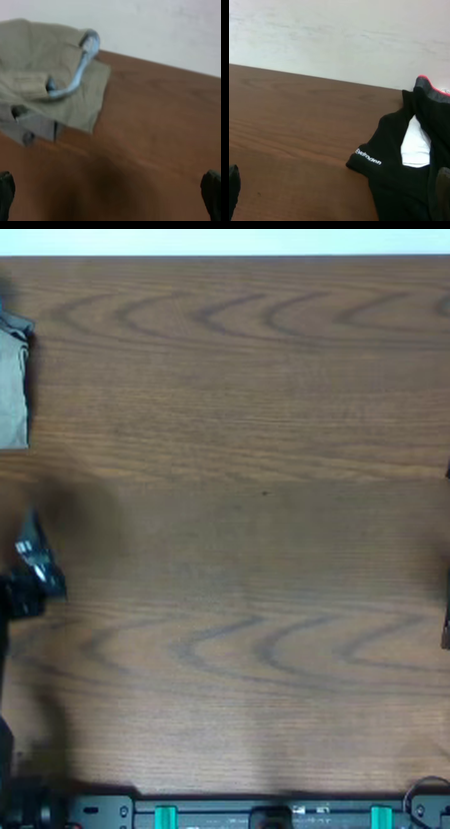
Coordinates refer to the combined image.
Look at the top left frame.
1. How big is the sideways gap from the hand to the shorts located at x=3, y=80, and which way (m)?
0.157 m left
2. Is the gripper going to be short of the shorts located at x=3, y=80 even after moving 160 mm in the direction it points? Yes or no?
yes
